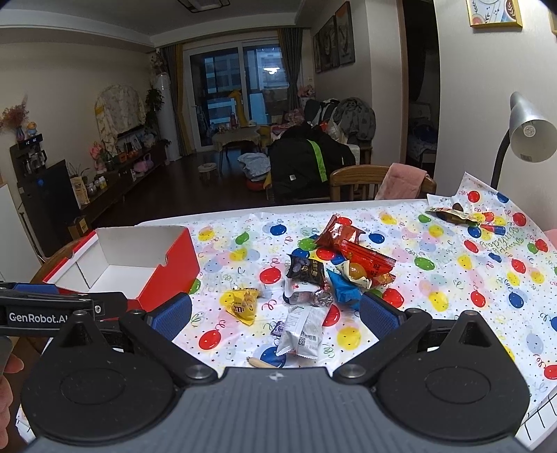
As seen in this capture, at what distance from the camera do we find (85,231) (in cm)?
195.2

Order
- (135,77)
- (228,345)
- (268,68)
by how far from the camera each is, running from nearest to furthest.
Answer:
1. (228,345)
2. (135,77)
3. (268,68)

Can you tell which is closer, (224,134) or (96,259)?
(96,259)

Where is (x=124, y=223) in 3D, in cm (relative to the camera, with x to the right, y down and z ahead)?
(-161.1, -10.4, 246.5)

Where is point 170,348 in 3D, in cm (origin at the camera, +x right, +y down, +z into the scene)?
(-3.0, 3.3, 6.4)

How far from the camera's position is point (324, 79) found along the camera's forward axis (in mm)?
3392

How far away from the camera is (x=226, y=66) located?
4144mm

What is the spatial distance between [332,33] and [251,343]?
11.139 ft

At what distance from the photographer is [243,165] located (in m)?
2.788

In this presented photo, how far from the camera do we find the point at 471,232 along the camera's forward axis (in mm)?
556

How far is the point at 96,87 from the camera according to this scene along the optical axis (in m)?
2.441

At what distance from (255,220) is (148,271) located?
0.316 metres

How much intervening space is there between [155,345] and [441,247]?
2.041ft

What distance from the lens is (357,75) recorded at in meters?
2.094

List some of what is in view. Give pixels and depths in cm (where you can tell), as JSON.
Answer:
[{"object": "open red box", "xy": [139, 265], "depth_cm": 56.3}, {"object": "white-silver packet", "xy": [301, 335], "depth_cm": 32.6}, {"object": "dark snack packet", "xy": [453, 214], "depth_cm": 60.5}, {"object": "yellow candy bag", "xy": [244, 305], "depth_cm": 41.2}, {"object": "grey desk lamp", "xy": [526, 132]}]

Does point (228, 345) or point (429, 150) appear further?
point (429, 150)

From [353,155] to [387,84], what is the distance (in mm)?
725

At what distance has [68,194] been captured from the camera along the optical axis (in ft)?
6.030
